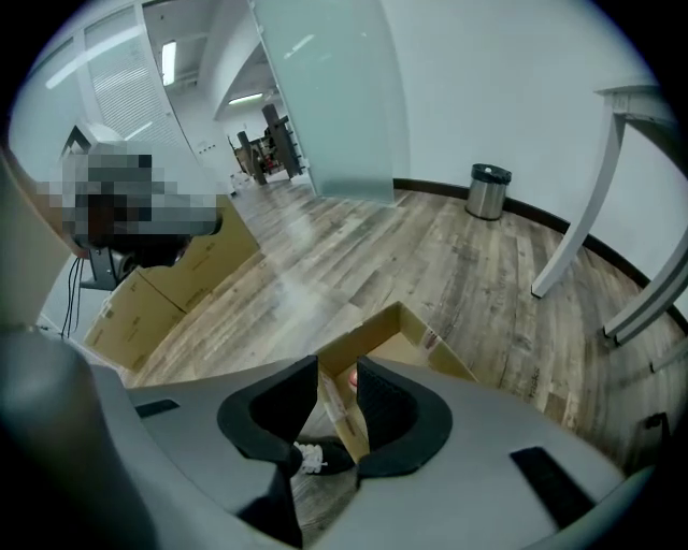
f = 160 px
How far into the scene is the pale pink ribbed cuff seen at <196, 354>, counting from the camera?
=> No pale pink ribbed cuff in view.
Where in the image can you see any box wall?
=> <398, 328>
What is the depth value of point <415, 140>?
=> Approximately 92.6 cm.
